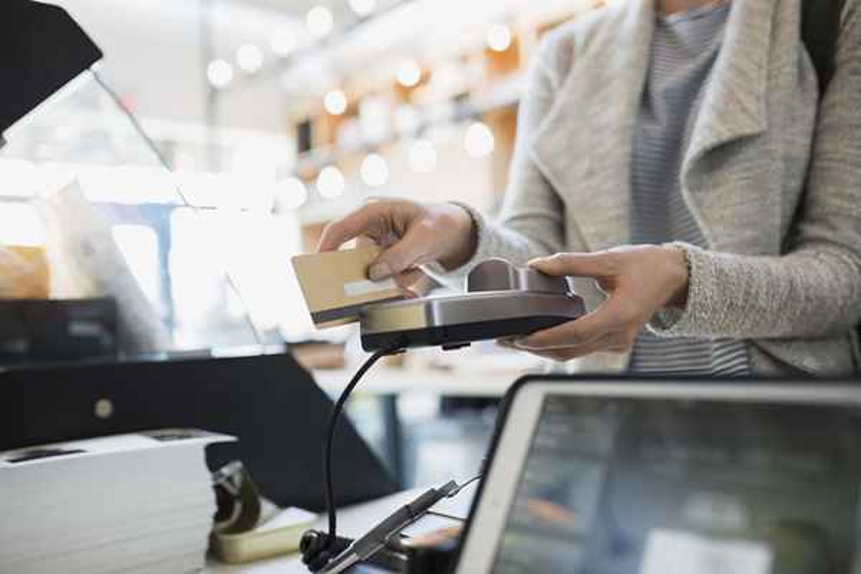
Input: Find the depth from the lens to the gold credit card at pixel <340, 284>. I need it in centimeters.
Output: The estimated depth of the gold credit card at pixel <340, 284> from the camera is 82.1 centimeters.
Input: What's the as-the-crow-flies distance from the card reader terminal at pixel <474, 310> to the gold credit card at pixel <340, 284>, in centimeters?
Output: Taking depth into account, the card reader terminal at pixel <474, 310> and the gold credit card at pixel <340, 284> are 12.8 centimeters apart.
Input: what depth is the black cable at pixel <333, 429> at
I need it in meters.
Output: The distance from the camera to the black cable at pixel <333, 429> is 0.779 meters.
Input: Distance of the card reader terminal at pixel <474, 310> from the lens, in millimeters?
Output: The range from the camera to the card reader terminal at pixel <474, 310> is 745 millimeters.
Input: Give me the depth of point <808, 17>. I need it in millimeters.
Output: From the lens, point <808, 17> is about 1034 millimeters away.
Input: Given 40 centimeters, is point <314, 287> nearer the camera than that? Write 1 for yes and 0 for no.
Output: 0
